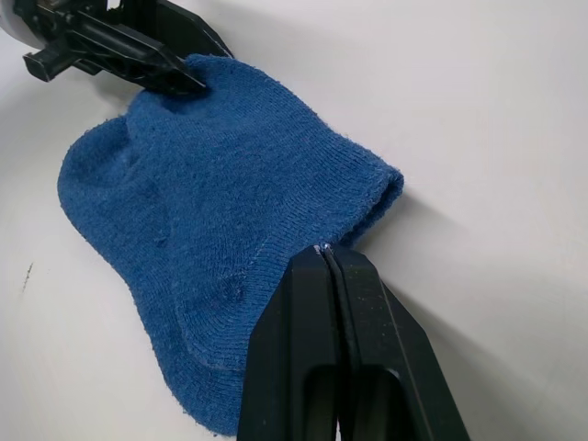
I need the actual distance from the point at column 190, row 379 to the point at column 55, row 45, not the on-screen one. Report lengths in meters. About 0.189 m.
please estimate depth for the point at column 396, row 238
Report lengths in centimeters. About 12.8 cm.
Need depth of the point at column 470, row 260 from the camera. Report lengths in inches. About 4.8 in.
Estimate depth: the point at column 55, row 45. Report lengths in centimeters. About 18.9 cm.
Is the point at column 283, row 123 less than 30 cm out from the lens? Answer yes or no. Yes.
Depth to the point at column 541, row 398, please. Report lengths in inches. About 3.9 in.
